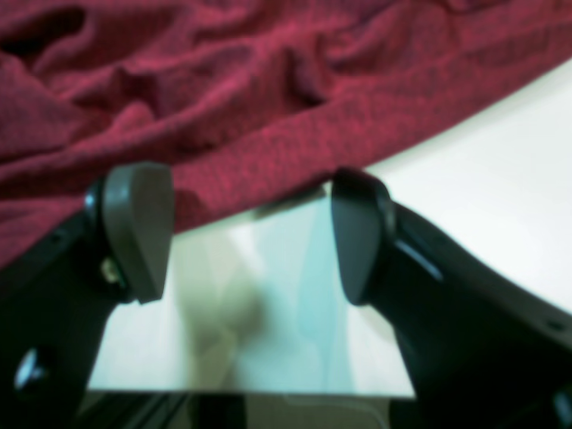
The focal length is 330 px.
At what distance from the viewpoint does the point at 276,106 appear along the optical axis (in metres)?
0.14

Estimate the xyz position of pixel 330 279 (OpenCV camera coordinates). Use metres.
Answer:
(0.018, 0.027, 0.137)

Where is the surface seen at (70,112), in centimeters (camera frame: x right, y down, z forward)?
(-9.1, -4.3, 12.9)

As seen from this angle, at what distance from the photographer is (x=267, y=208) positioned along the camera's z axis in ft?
0.46

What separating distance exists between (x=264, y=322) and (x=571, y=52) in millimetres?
172

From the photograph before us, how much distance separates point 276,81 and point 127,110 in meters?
0.07

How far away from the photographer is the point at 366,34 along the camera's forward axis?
143 millimetres

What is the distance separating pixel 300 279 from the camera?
13.6 cm

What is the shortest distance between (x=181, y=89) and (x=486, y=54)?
0.13 meters

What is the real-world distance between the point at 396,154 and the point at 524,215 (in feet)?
0.18

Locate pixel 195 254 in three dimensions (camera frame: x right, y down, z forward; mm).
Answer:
(-38, 17, 135)

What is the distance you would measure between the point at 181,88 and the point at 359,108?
0.07 metres

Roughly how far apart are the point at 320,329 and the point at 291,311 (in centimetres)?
1.3

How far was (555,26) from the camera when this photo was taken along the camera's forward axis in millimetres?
145

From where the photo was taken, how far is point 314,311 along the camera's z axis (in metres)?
0.13

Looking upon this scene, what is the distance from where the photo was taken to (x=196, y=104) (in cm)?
13.3

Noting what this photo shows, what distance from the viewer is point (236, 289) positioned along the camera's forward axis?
0.13 m

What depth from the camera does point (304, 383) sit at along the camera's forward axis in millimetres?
130
